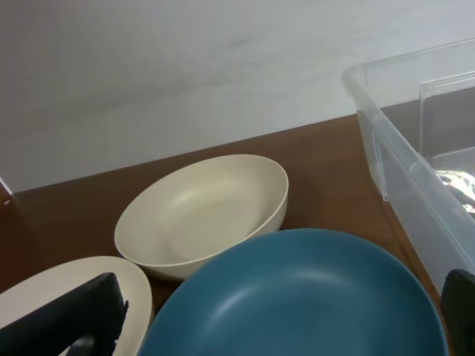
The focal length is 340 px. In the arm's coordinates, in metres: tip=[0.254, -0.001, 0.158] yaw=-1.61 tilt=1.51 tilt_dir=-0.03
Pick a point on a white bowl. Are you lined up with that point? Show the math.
White bowl: pixel (215, 204)
Going straight down, the gripper lands: below the image
Error right in the image ~ -0.133 m
Error up in the image ~ 0.303 m
Image right, in the arm's axes = (cos(yaw), sin(yaw)) = (cos(-1.61), sin(-1.61)) = (-0.039, -0.999)
Image up, in the arm's axes = (-sin(yaw), cos(yaw)) = (0.999, -0.039)
Move = error right * image right + error up * image up = -0.133 * (-0.039, -0.999) + 0.303 * (0.999, -0.039) = (0.308, 0.121) m
Goal = tip + move = (0.254, -0.001) + (0.308, 0.121) = (0.562, 0.120) m
Distance to move = sqrt(0.308**2 + 0.121**2) = 0.331 m
Lined up (within 0.02 m)? 0.331 >= 0.02, so no
